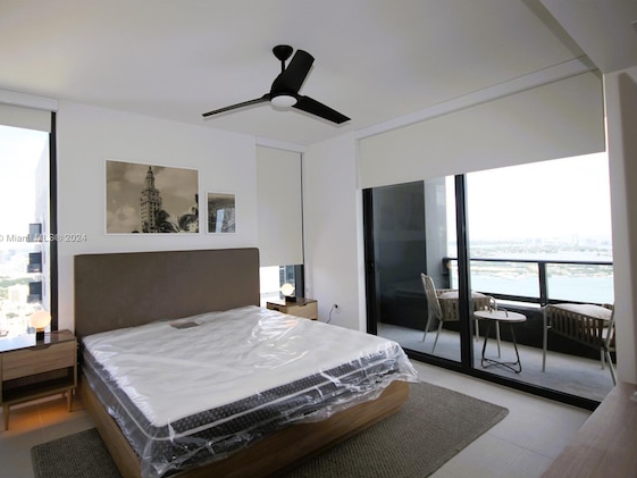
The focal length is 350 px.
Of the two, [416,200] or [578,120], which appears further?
[416,200]

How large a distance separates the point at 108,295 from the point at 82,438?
48.7 inches

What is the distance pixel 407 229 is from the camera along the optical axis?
4229 mm

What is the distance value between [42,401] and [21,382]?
257 mm

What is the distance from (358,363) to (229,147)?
3068 mm

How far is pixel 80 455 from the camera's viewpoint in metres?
2.24

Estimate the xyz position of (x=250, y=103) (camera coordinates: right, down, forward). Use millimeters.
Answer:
(-493, -967, 2462)

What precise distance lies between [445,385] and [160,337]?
265 cm

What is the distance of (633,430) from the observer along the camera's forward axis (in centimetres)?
170

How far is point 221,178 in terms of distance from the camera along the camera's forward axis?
13.8 ft

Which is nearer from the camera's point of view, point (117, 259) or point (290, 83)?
point (290, 83)

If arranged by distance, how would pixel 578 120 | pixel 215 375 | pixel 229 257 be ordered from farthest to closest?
pixel 229 257, pixel 578 120, pixel 215 375

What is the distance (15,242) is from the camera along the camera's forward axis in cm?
301

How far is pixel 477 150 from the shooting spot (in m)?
3.36

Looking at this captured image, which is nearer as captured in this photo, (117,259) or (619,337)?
(619,337)

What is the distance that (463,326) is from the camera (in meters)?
3.59

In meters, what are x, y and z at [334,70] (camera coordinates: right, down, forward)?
(0.12, -1.35, 2.78)

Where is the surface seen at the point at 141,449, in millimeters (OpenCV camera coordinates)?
(-877, 1037, 1676)

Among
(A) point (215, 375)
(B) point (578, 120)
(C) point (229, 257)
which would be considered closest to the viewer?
(A) point (215, 375)

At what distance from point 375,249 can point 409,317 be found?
0.94 m

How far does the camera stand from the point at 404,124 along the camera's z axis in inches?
153

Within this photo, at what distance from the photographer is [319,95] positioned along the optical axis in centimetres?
325

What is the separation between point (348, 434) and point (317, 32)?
271 cm
